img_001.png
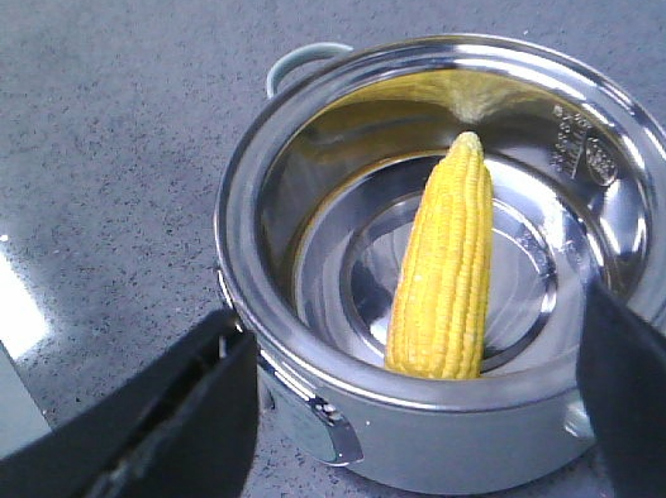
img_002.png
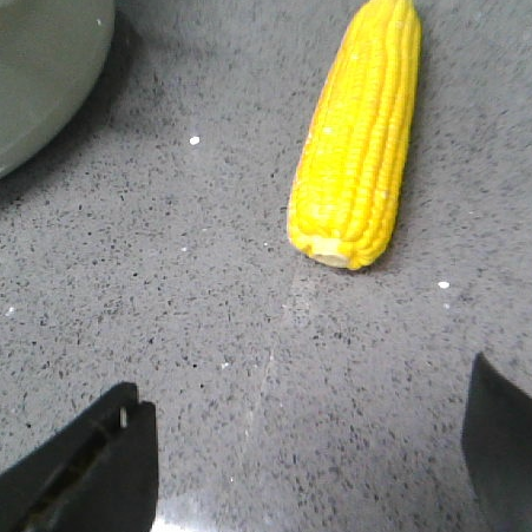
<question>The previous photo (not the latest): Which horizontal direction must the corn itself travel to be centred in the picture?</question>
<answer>left</answer>
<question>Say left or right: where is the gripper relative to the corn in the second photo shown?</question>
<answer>left</answer>
